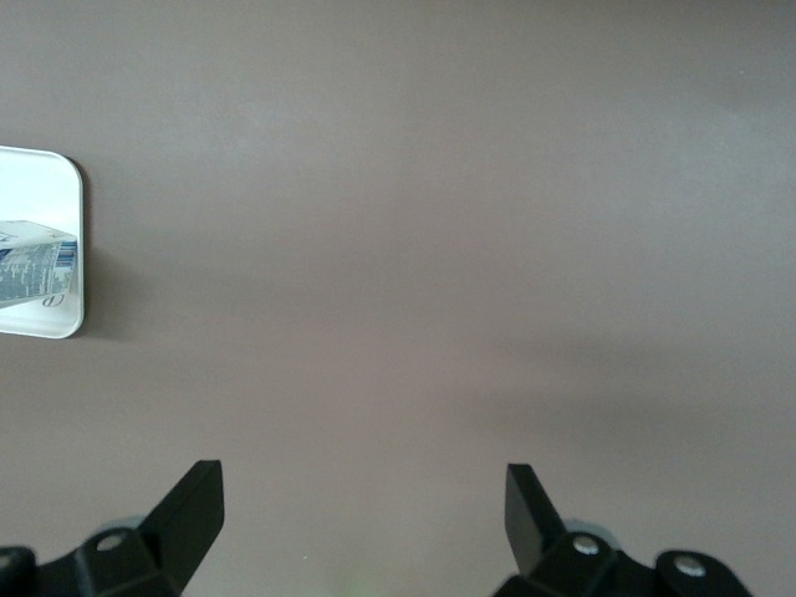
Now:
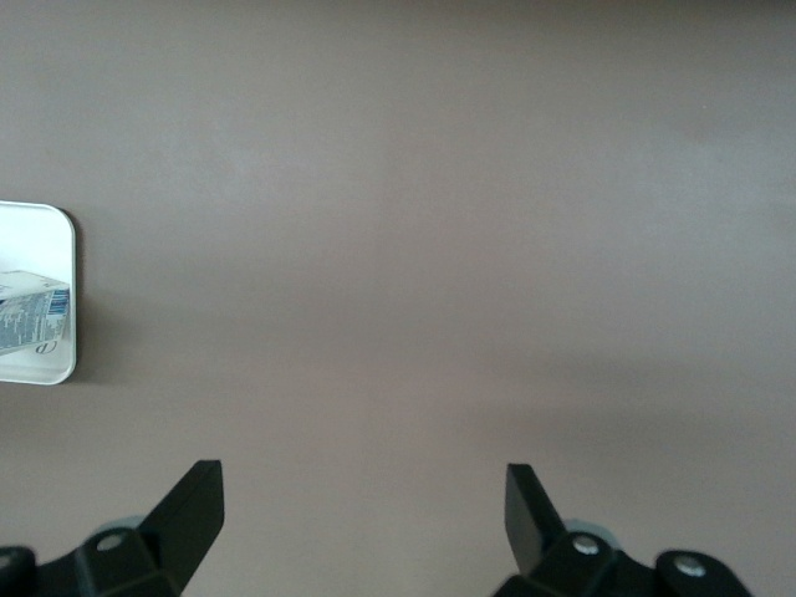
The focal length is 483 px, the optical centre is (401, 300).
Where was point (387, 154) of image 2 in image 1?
[409, 111]
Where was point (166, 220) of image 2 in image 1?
[177, 173]
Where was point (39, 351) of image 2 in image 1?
[46, 304]
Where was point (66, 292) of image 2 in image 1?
[74, 244]
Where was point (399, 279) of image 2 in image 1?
[416, 242]
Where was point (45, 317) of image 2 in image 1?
[52, 269]
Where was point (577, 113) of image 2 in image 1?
[608, 75]
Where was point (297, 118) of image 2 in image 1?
[316, 69]
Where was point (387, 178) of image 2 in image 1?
[408, 136]
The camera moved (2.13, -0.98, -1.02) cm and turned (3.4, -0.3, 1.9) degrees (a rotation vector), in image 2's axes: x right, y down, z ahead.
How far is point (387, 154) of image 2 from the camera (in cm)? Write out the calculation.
Match in image 1: (409, 111)
Lens distortion: small
With the camera's turn undone = (409, 111) rotated by (-3.4, 0.3, -1.9) degrees = (406, 143)
Parallax in x = 406 - 387 = 19 px
Pixels from centre = 406 - 401 = 5 px
Depth = (focal length * move right - pixels from centre * move ahead) / parallax = (483 * 2.13 - 5 * (-1.02)) / 19 = (1028.79 - (-5.1)) / 19 = 1033.89 / 19 = 54.4 cm
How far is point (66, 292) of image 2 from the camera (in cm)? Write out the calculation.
Match in image 1: (74, 244)
Lens distortion: small
With the camera's turn undone = (74, 244) rotated by (-3.4, 0.3, -1.9) degrees = (78, 284)
Parallax in x = 78 - 66 = 12 px
Pixels from centre = 78 - 401 = -323 px
Depth = (focal length * move right - pixels from centre * move ahead) / parallax = (483 * 2.13 - (-323) * (-1.02)) / 12 = (1028.79 - 329.46) / 12 = 699.33 / 12 = 58.3 cm
